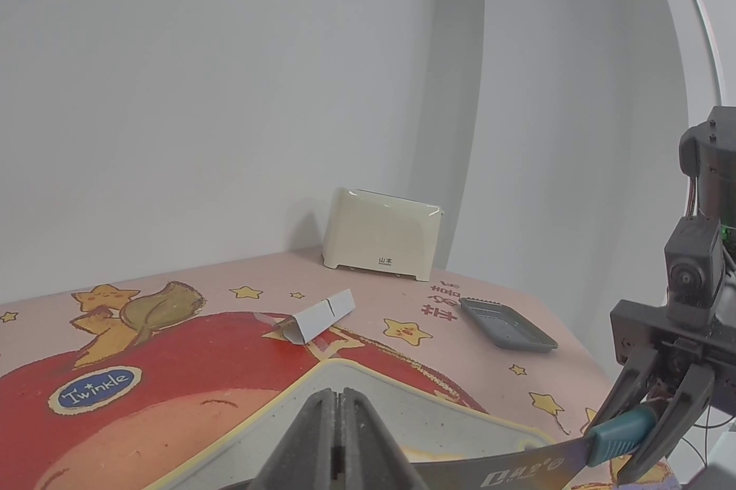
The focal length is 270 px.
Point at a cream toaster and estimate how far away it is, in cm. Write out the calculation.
Pixel: (382, 232)
Opposite edges: (327, 225), (436, 246)
Span in the image = √((436 - 327)² + (246 - 225)²) = 111 px
Physical span ≈ 23.2 cm
Depth = focal length · physical span / span in the image = 270 · 23.2 / 111 = 56.4 cm
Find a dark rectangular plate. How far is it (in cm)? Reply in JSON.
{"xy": [507, 324], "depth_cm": 39.2}
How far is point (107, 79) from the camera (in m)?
0.21
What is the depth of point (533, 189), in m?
1.10
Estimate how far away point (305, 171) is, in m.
0.58
